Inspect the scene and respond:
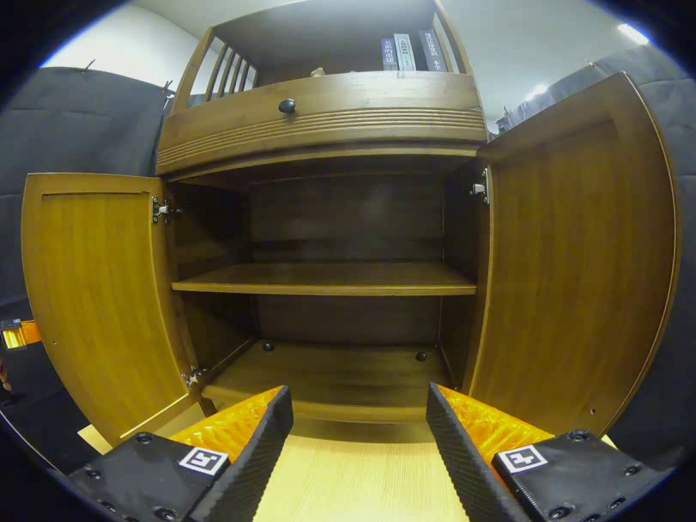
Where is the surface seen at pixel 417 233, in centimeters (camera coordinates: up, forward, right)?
(8.2, 70.4, 18.2)

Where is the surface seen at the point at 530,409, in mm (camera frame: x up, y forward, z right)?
(-167, 191, 182)

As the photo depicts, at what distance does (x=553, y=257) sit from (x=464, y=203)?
28.7 centimetres

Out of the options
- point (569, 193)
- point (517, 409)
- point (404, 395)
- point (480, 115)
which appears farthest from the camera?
point (404, 395)

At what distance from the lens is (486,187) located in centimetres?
32.2

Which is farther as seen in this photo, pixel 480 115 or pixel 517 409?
pixel 480 115

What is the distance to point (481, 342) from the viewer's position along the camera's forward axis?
0.342 metres

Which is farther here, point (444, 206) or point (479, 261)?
point (444, 206)

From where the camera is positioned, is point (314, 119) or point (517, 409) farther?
point (314, 119)

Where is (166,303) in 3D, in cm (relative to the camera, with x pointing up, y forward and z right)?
(-8.7, 44.0, -35.0)

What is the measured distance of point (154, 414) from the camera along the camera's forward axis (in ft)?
1.127

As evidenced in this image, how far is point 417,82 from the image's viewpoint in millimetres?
327

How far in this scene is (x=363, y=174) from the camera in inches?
27.31

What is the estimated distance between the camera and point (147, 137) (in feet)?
2.958

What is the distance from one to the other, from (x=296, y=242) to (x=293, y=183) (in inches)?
7.42

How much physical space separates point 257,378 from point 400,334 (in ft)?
1.379

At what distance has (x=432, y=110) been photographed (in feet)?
1.086

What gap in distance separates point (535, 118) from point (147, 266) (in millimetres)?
595

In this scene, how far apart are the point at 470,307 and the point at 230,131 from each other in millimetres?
515

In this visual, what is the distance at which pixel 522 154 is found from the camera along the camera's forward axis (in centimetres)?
22.6

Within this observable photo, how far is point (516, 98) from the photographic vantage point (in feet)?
3.698

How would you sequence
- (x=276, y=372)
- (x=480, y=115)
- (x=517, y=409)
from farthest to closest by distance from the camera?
(x=276, y=372) > (x=480, y=115) > (x=517, y=409)

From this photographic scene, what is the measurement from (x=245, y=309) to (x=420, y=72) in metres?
0.766
